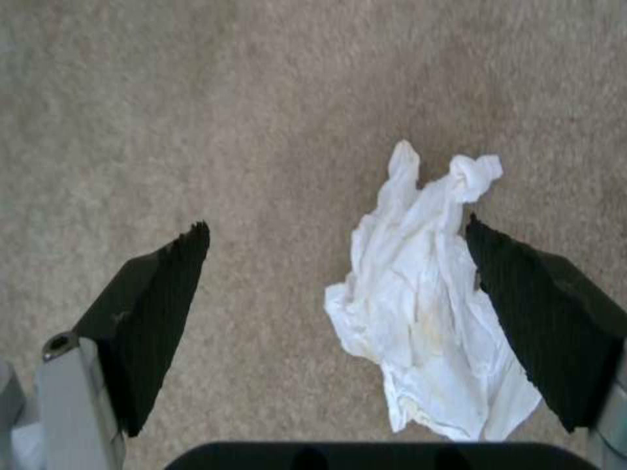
Relative to the camera, the tissue near (431, 307) sits at a depth of 5.7 in.
In the real scene, the point at (571, 412) and the tissue near (431, 307) are separated by 2.7 in, point to point.
The point at (258, 76) is at a depth of 7.2 in.
